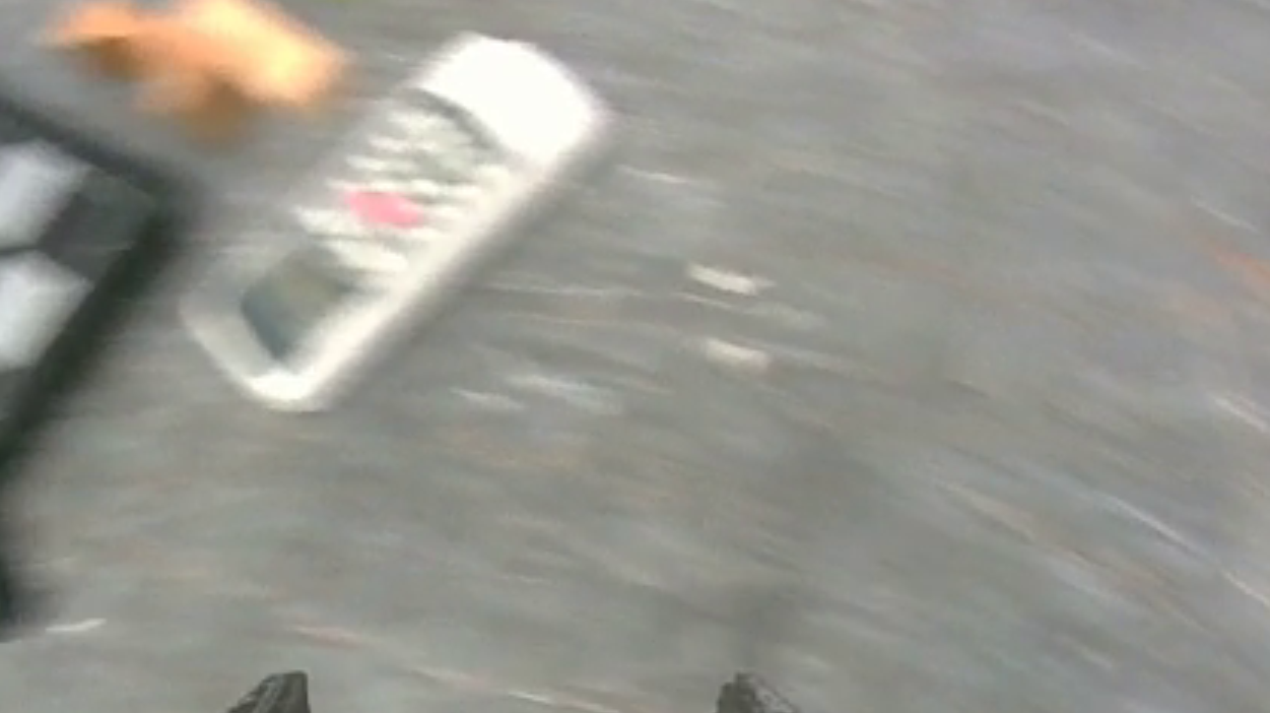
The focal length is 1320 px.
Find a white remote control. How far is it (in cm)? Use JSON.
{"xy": [473, 141], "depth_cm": 41.1}
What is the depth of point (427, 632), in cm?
37.6
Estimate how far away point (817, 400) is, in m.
0.360
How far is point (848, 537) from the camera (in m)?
0.343
